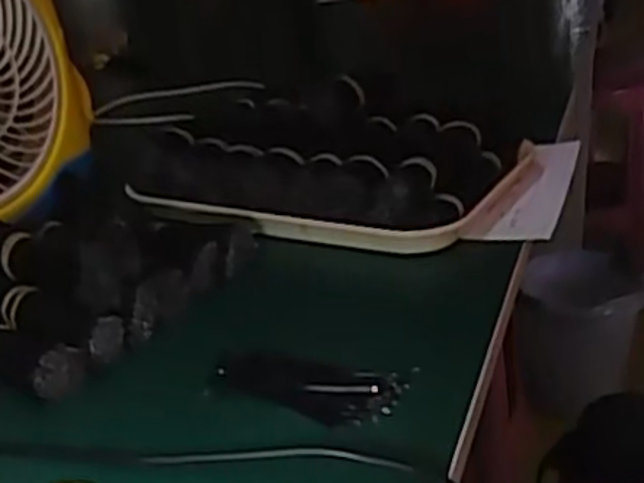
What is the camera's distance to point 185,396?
1.661ft

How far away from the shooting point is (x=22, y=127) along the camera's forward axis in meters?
0.700

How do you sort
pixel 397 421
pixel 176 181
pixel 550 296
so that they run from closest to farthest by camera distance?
pixel 397 421 < pixel 176 181 < pixel 550 296

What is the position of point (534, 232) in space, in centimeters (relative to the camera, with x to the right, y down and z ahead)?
(15.2, -0.6, 65.6)

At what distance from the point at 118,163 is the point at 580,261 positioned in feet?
3.649

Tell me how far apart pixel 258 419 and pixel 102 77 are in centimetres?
80.9

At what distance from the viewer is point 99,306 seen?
54.7 centimetres

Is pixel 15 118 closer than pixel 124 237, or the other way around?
pixel 124 237

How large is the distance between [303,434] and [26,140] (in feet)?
1.217

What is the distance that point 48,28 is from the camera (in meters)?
0.714

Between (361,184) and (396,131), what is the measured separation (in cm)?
13.4

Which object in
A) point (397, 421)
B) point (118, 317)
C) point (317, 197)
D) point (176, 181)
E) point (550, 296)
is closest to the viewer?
point (397, 421)

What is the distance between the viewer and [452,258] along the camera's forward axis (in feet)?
2.161

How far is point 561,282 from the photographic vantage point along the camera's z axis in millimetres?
1572

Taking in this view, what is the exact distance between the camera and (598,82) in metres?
1.983

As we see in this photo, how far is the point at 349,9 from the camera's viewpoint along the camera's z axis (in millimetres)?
1766

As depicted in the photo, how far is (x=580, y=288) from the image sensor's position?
5.189ft

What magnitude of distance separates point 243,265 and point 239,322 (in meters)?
0.046

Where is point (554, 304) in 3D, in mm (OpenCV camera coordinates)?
(395, 108, 1543)

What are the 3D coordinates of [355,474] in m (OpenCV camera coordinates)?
(0.016, 0.107, 0.417)

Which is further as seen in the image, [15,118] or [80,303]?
[15,118]

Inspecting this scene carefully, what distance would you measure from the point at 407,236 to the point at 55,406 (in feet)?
0.855

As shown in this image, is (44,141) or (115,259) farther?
(44,141)
